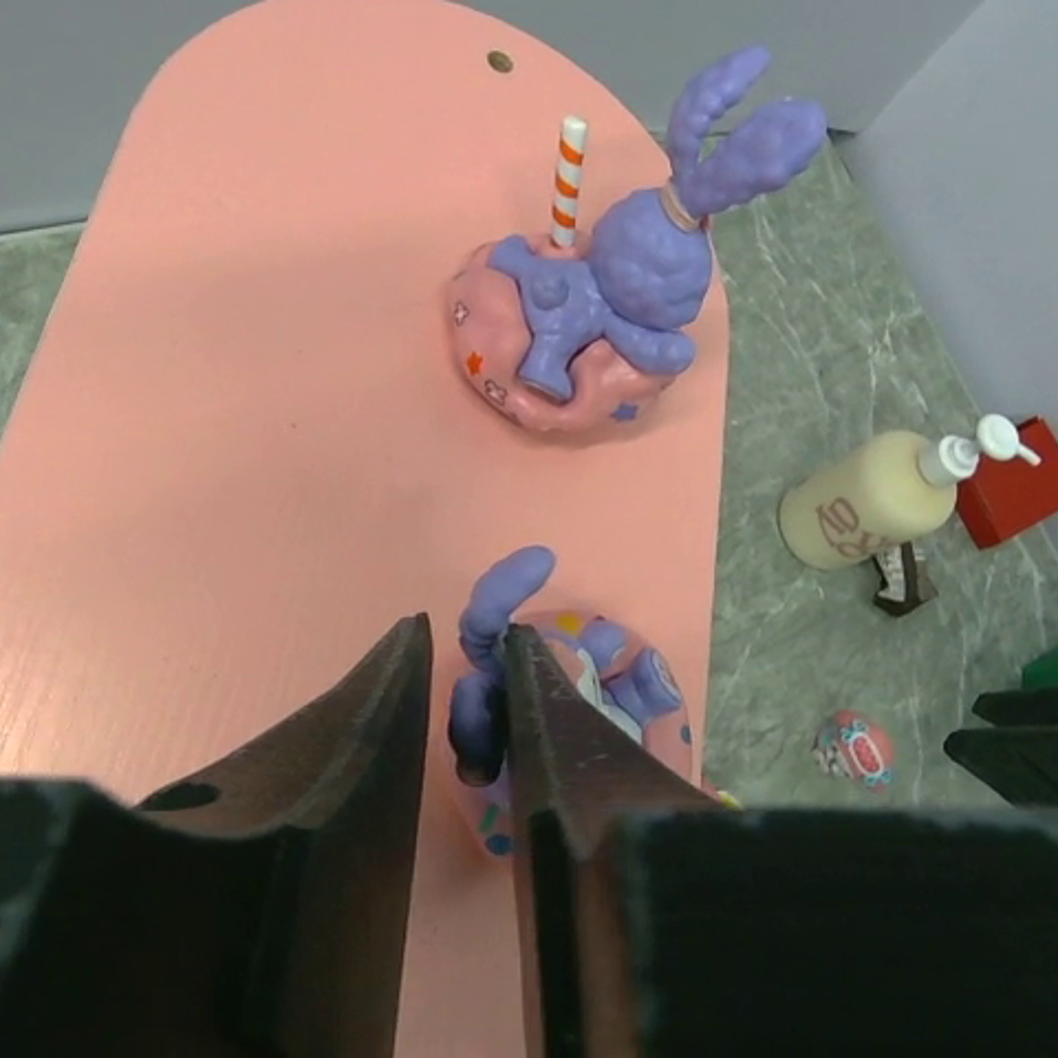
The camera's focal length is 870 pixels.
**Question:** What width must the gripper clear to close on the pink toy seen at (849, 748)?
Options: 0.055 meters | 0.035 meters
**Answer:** 0.055 meters

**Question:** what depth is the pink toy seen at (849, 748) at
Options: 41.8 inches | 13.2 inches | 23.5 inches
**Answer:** 23.5 inches

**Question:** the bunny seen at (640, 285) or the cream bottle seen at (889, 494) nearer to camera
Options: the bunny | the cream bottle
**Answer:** the bunny

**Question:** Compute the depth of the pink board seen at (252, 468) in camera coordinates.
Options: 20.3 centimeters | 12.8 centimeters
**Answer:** 20.3 centimeters

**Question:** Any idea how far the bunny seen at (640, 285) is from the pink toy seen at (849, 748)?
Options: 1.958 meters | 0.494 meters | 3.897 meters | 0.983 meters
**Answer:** 0.494 meters

